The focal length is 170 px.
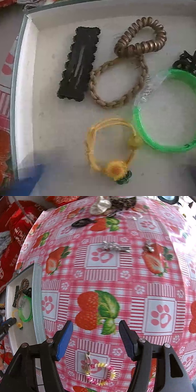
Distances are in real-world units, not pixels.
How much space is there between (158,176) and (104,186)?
0.167 feet

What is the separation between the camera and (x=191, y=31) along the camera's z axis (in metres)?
0.164

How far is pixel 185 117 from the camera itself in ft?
0.482

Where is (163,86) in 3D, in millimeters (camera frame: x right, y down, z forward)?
(61, -11, 156)

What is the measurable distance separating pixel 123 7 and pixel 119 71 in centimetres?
7.1

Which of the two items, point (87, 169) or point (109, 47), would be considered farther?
point (109, 47)

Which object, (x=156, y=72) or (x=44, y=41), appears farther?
(x=44, y=41)

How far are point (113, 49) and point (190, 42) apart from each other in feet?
0.279

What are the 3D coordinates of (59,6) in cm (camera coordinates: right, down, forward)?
(-4.2, -9.6, 16.3)

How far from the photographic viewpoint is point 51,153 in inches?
6.29

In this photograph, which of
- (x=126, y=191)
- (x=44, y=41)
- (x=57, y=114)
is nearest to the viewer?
(x=126, y=191)

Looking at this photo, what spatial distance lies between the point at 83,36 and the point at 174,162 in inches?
6.00

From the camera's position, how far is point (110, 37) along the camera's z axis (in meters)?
0.175

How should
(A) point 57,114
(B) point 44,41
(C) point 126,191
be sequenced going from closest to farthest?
(C) point 126,191, (A) point 57,114, (B) point 44,41

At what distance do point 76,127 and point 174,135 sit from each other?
9.2cm

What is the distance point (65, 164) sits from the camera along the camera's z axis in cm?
15.5

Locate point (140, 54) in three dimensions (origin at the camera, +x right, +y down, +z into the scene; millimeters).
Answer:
(40, -42, 156)

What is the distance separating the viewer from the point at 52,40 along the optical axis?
0.186m

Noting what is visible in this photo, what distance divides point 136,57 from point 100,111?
0.206 ft

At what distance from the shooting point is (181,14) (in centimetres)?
16.7

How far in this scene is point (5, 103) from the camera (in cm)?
17.6

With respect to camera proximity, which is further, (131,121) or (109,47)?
(109,47)

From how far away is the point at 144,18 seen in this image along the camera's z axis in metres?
0.159
